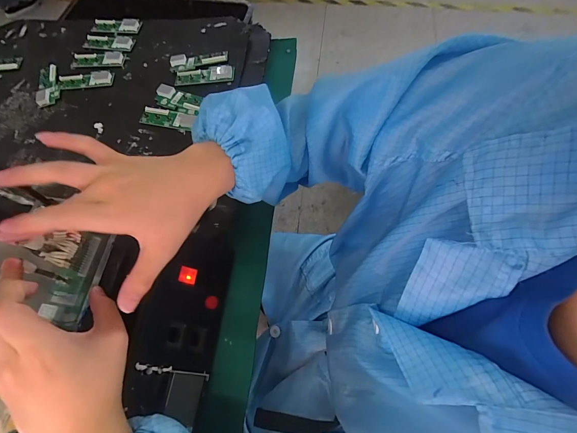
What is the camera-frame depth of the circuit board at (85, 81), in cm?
54.5
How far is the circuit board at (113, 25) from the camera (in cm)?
59.9
